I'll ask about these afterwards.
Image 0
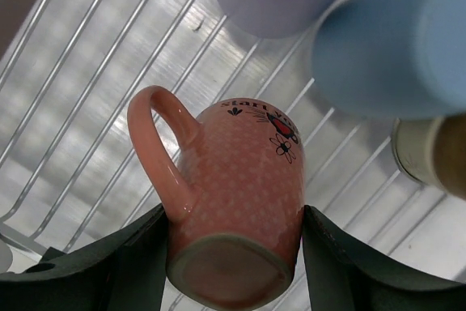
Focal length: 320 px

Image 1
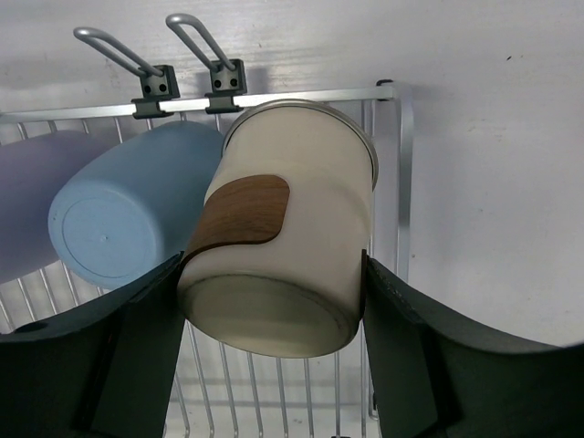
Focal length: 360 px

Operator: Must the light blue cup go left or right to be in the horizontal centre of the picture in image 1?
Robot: right
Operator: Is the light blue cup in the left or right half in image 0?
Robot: right
